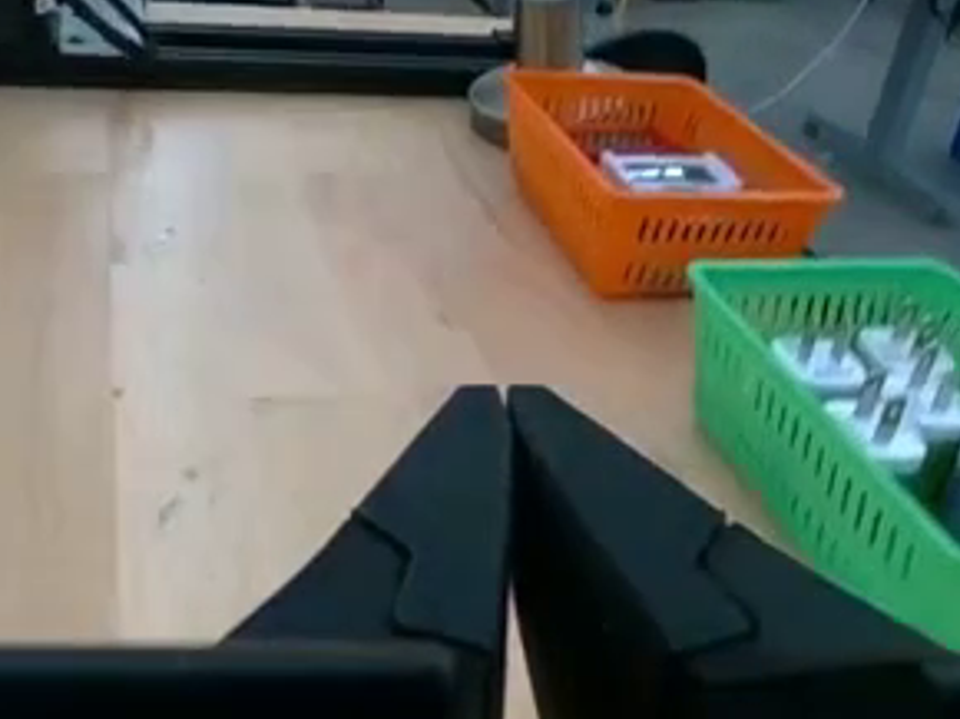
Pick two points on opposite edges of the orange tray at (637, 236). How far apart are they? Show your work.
True span ≈ 15.5 cm
Opposite edges: (516, 181), (843, 196)
Apparent span = √((843 − 516)² + (196 − 181)²) = 327 px
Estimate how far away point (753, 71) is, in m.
3.79
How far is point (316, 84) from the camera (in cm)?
67.2
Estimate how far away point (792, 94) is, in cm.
357.4
